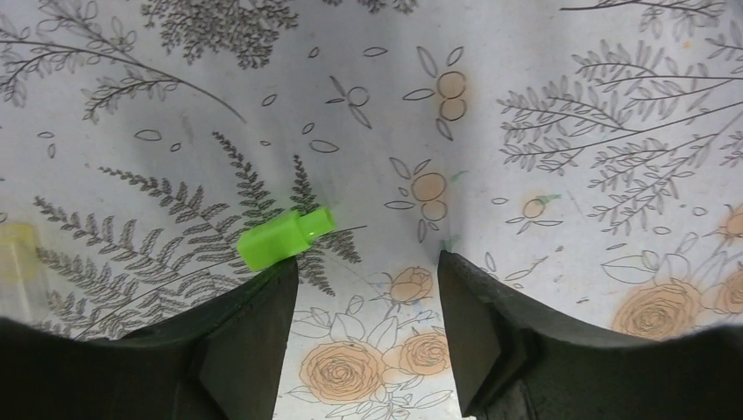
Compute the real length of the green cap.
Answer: 3.7 cm.
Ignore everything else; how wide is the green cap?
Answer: 1.5 cm.
